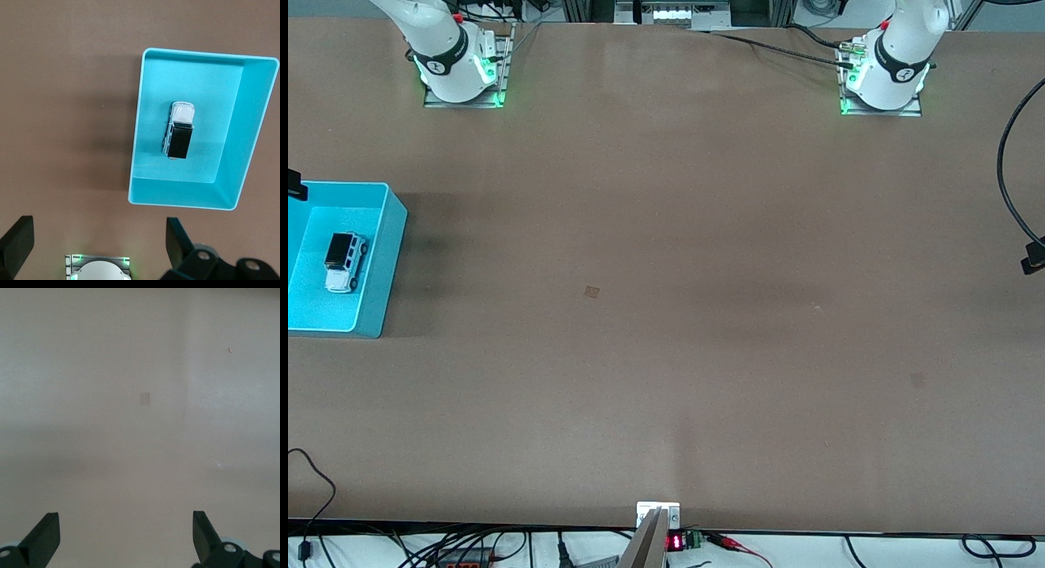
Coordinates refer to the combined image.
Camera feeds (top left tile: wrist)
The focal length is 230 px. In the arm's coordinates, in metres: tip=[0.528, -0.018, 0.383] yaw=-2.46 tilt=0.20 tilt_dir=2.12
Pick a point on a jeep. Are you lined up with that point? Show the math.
Jeep: pixel (179, 130)
Where the gripper would land: (114, 114)
Offset right in the image ≈ 0.137 m
Offset up in the image ≈ -0.023 m
Image right, in the arm's axes = (cos(yaw), sin(yaw)) = (cos(-2.46), sin(-2.46)) = (-0.777, -0.630)
Image up, in the arm's axes = (-sin(yaw), cos(yaw)) = (0.630, -0.777)
Move = offset right × image right + offset up × image up = 0.137 × (-0.777, -0.630) + (-0.023) × (0.630, -0.777) = (-0.121, -0.068) m
Goal = tip + move = (0.528, -0.018) + (-0.121, -0.068) = (0.407, -0.086) m
Distance to move = √((-0.121)² + (-0.068)²) = 0.139 m
Lined up (within 0.02 m)? 0.139 ≥ 0.02, so no
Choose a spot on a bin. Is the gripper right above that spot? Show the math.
Bin: pixel (256, 127)
Where the gripper would land: (114, 114)
Offset right in the image ≈ 0.275 m
Offset up in the image ≈ -0.008 m
Image right, in the arm's axes = (cos(yaw), sin(yaw)) = (cos(-2.46), sin(-2.46)) = (-0.777, -0.630)
Image up, in the arm's axes = (-sin(yaw), cos(yaw)) = (0.630, -0.777)
Move = offset right × image right + offset up × image up = 0.275 × (-0.777, -0.630) + (-0.008) × (0.630, -0.777) = (-0.219, -0.167) m
Goal = tip + move = (0.528, -0.018) + (-0.219, -0.167) = (0.309, -0.185) m
Distance to move = √((-0.219)² + (-0.167)²) = 0.275 m
Lined up (within 0.02 m)? 0.275 ≥ 0.02, so no
